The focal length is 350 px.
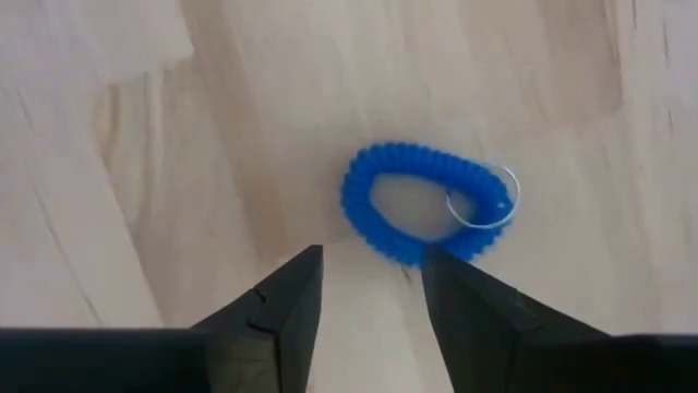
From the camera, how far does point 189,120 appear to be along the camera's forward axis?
0.13 metres

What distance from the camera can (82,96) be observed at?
0.425 ft

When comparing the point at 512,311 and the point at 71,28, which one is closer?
the point at 512,311

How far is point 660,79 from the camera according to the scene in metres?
0.12

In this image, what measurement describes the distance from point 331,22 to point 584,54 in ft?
0.29

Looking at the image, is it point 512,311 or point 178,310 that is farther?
point 178,310

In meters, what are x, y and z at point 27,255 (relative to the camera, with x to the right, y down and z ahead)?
(-0.127, 0.023, 0.139)

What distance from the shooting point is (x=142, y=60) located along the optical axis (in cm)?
12.7

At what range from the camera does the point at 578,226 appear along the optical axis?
12.8 centimetres

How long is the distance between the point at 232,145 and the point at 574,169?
4.87 inches

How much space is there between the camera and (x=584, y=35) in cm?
11.9

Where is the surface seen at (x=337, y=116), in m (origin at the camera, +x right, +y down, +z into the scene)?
(-0.003, -0.030, 0.127)

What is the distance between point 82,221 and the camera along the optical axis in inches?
5.36

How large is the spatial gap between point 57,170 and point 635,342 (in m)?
0.17

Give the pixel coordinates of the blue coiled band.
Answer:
(420, 207)

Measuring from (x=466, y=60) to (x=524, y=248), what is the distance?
0.232 ft

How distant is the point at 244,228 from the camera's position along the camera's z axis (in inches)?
5.26
